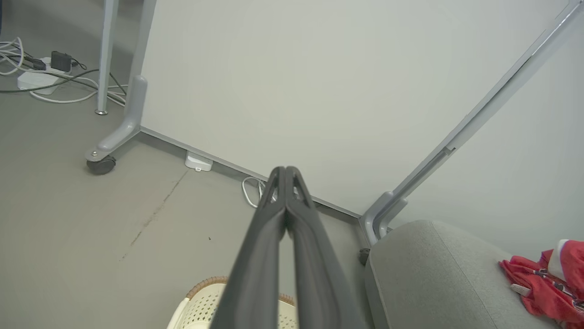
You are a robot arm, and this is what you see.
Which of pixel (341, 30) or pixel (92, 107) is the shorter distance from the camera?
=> Pixel (341, 30)
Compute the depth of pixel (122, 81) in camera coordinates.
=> 44.5 inches
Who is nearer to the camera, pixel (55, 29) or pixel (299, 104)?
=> Pixel (299, 104)
